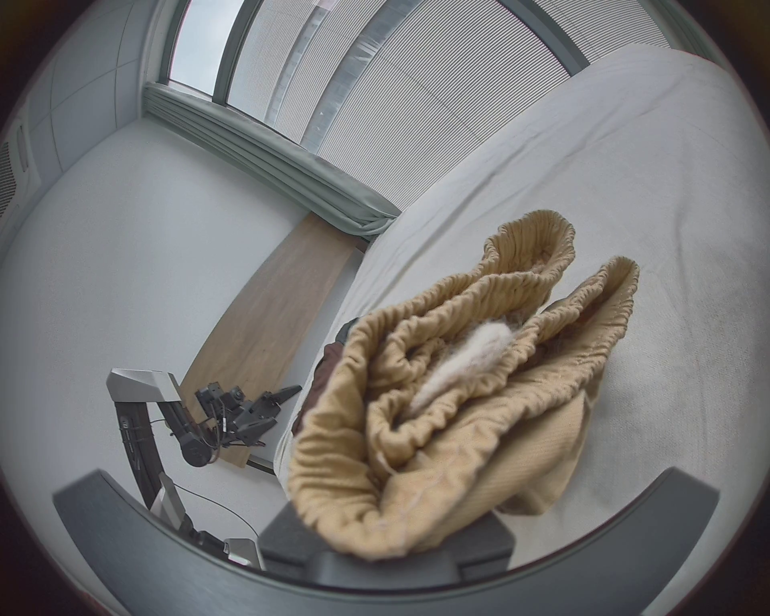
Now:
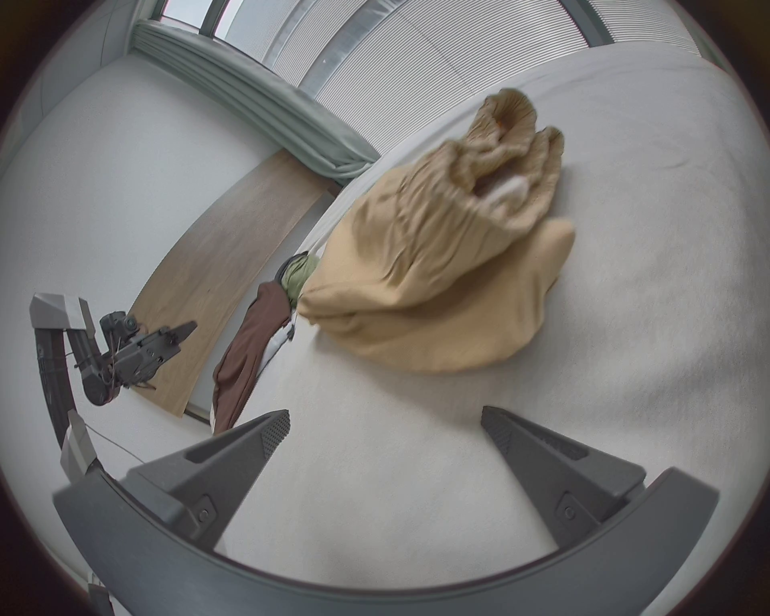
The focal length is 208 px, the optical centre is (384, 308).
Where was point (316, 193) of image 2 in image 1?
[347, 251]
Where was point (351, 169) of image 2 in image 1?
[375, 226]
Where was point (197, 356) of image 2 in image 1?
hidden
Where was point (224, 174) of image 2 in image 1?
[263, 241]
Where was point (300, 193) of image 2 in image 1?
[334, 253]
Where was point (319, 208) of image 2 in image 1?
[352, 265]
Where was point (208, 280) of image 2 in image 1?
[263, 340]
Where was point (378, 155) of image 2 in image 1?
[398, 211]
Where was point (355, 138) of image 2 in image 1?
[375, 197]
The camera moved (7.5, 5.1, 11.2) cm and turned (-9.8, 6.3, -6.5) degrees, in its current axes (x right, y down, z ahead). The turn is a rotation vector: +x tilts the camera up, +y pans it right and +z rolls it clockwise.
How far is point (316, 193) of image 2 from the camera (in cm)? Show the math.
Match in image 1: (347, 251)
Lens distortion: too large to triangulate
Depth ≈ 109.2 cm
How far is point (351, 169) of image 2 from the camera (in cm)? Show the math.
Match in image 1: (375, 226)
Lens distortion: too large to triangulate
Depth ≈ 104.4 cm
